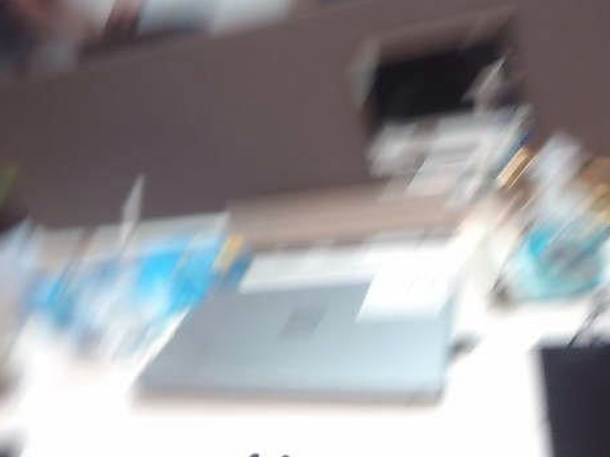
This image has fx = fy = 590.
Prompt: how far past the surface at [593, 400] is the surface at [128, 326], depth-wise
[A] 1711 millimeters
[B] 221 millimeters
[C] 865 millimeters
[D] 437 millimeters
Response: [B] 221 millimeters

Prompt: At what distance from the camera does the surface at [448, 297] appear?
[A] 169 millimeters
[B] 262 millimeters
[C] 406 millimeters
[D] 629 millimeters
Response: [D] 629 millimeters

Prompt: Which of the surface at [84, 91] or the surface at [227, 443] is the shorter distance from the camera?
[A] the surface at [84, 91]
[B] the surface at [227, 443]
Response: [B] the surface at [227, 443]

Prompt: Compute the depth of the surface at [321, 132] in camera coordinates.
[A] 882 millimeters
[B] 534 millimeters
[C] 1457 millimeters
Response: [A] 882 millimeters

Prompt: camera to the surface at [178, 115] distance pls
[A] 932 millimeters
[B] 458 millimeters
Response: [A] 932 millimeters

